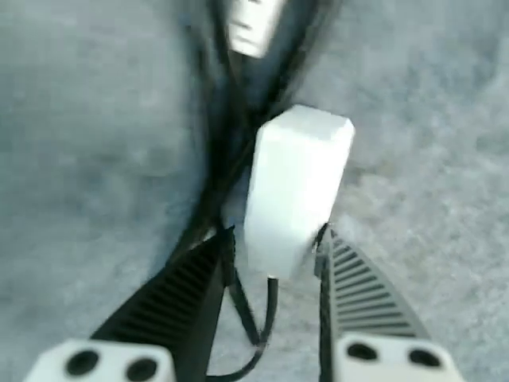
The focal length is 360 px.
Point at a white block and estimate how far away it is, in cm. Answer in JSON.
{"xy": [295, 182], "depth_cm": 11.7}
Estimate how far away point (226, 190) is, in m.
0.147
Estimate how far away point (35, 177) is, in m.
0.140
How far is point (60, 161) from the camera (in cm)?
13.8
